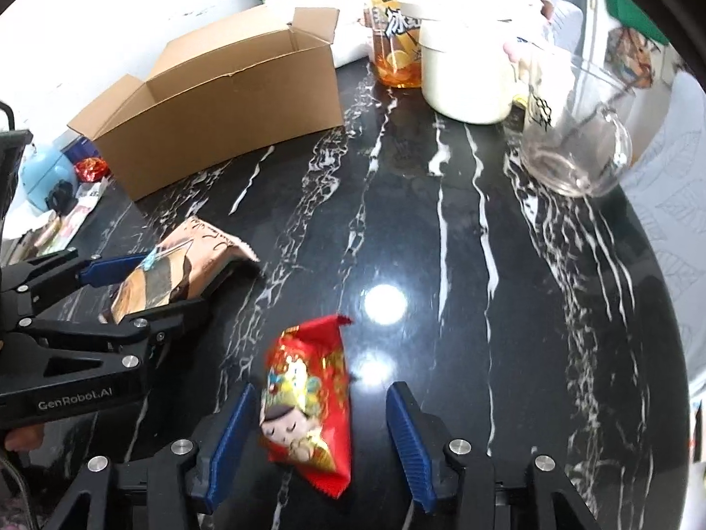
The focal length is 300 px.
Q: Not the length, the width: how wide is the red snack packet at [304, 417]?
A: Something like 1.2 in.
